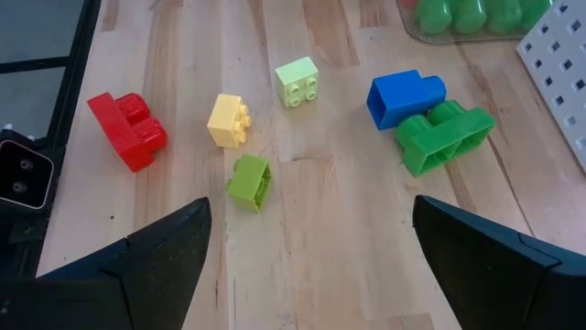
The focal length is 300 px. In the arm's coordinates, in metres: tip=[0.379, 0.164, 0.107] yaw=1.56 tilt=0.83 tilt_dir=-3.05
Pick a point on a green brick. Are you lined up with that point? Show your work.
Green brick: at (298, 74)
Going straight down, the gripper lands at: (324, 261)
Error right in the image ≈ -0.016 m
Error up in the image ≈ 0.143 m
Image right, in the arm's axes = (cos(yaw), sin(yaw)) = (cos(1.56), sin(1.56)) = (0.011, 1.000)
Image up, in the arm's axes = (-sin(yaw), cos(yaw)) = (-1.000, 0.011)
Move = error right · image right + error up · image up = -0.016 · (0.011, 1.000) + 0.143 · (-1.000, 0.011) = (-0.143, -0.014) m
Target = tip + move = (0.379, 0.164) + (-0.143, -0.014) = (0.236, 0.150) m
Length of the move = √((-0.143)² + (-0.014)²) = 0.144 m
Lined up (within 0.02 m)? 0.144 ≥ 0.02, so no
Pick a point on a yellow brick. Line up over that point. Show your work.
Yellow brick: at (229, 124)
Going straight down, the gripper lands at: (324, 261)
Error right in the image ≈ -0.068 m
Error up in the image ≈ 0.096 m
Image right, in the arm's axes = (cos(yaw), sin(yaw)) = (cos(1.56), sin(1.56)) = (0.011, 1.000)
Image up, in the arm's axes = (-sin(yaw), cos(yaw)) = (-1.000, 0.011)
Move = error right · image right + error up · image up = -0.068 · (0.011, 1.000) + 0.096 · (-1.000, 0.011) = (-0.097, -0.067) m
Target = tip + move = (0.379, 0.164) + (-0.097, -0.067) = (0.282, 0.097) m
Length of the move = √((-0.097)² + (-0.067)²) = 0.118 m
Lined up already (within 0.02 m)? 0.118 ≥ 0.02, so no
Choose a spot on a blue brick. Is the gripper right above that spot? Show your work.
Blue brick: at (406, 94)
Going straight down, the gripper lands at: (324, 261)
Error right in the image ≈ 0.069 m
Error up in the image ≈ 0.121 m
Image right, in the arm's axes = (cos(yaw), sin(yaw)) = (cos(1.56), sin(1.56)) = (0.011, 1.000)
Image up, in the arm's axes = (-sin(yaw), cos(yaw)) = (-1.000, 0.011)
Move = error right · image right + error up · image up = 0.069 · (0.011, 1.000) + 0.121 · (-1.000, 0.011) = (-0.120, 0.070) m
Target = tip + move = (0.379, 0.164) + (-0.120, 0.070) = (0.259, 0.234) m
Length of the move = √((-0.120)² + 0.070²) = 0.139 m
Lined up (within 0.02 m)? 0.139 ≥ 0.02, so no
